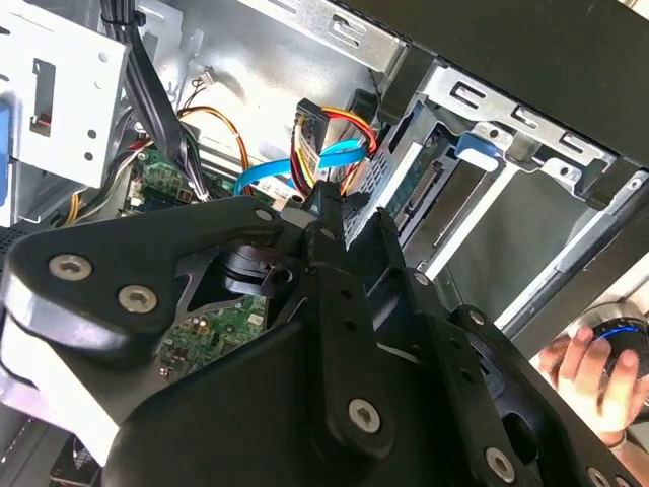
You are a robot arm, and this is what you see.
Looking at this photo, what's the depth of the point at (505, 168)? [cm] 16.8 cm
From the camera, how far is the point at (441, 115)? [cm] 17.1 cm
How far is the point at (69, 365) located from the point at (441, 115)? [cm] 15.9 cm
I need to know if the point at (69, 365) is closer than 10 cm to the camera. yes
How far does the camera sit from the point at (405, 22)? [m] 0.122 m
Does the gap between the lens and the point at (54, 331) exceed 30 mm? yes
